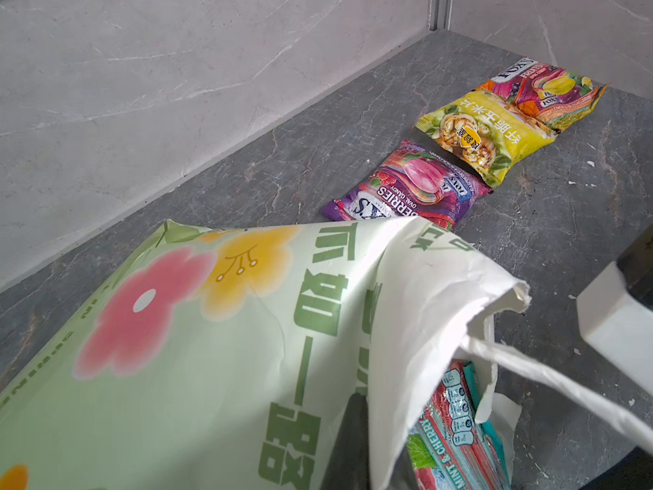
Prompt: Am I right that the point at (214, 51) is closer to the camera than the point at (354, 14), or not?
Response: Yes

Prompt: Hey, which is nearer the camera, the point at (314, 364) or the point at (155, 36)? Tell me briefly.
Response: It looks like the point at (314, 364) is nearer.

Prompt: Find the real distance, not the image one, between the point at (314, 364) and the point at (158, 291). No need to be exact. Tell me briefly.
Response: Looks like 9 cm.

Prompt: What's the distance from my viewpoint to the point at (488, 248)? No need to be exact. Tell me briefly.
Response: Approximately 33 cm.

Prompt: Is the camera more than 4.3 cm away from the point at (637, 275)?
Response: Yes

